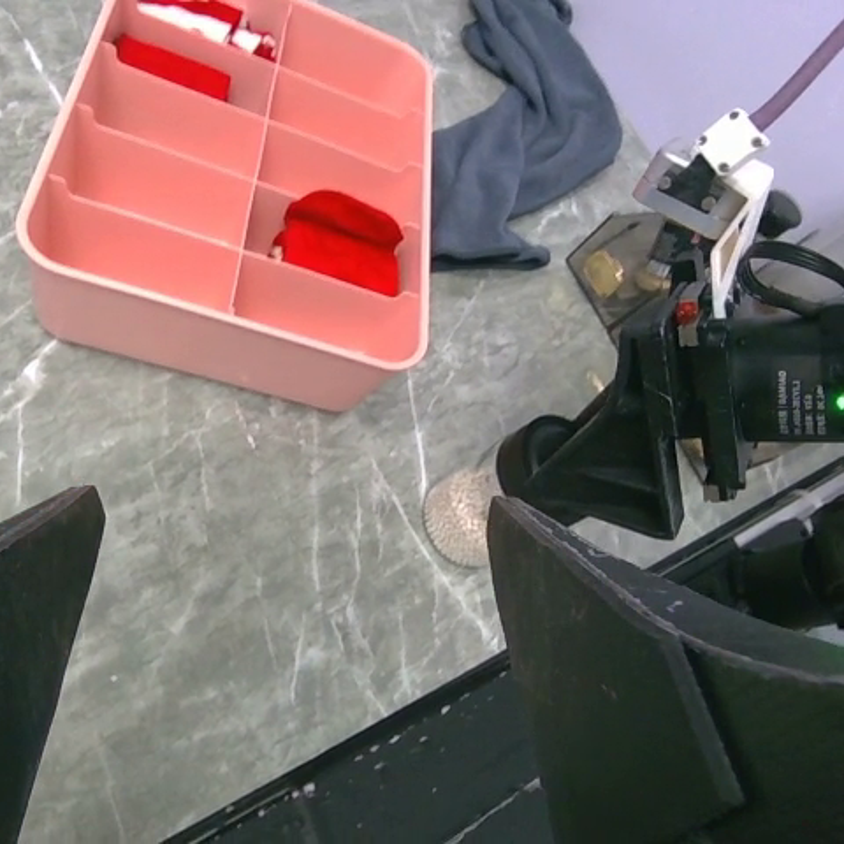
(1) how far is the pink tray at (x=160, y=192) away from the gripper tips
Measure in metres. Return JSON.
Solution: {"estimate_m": 0.364}
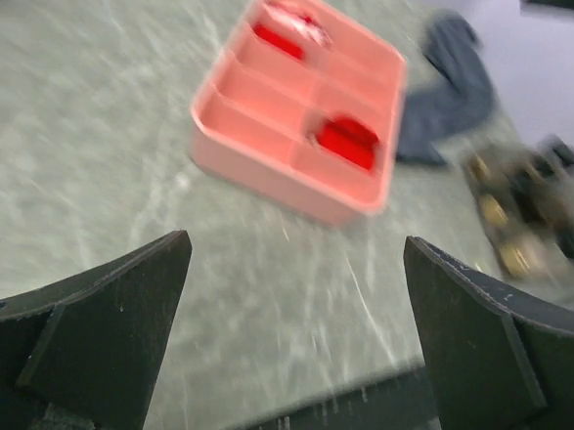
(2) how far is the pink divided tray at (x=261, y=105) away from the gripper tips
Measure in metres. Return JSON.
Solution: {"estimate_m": 0.386}
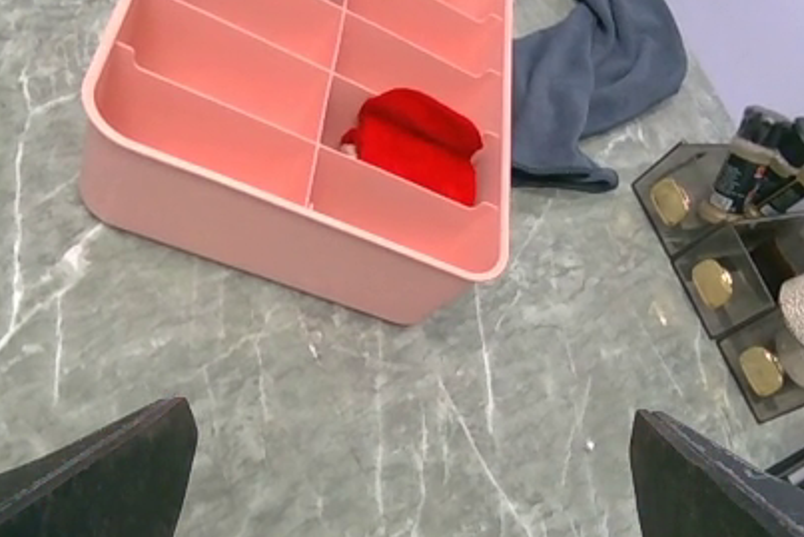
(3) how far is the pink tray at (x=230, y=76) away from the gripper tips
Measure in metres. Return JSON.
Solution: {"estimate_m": 0.387}
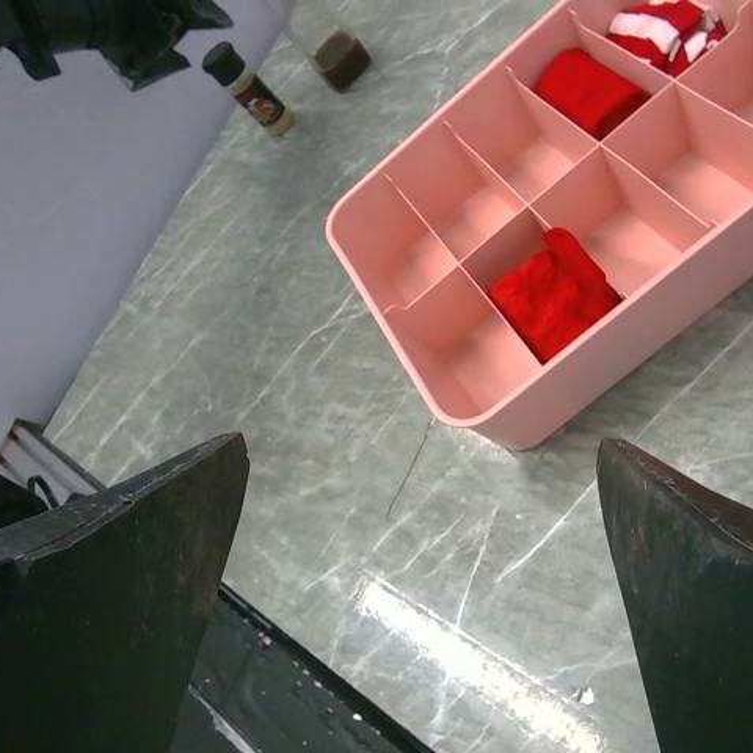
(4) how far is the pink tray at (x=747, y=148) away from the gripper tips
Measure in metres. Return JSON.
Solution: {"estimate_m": 0.325}
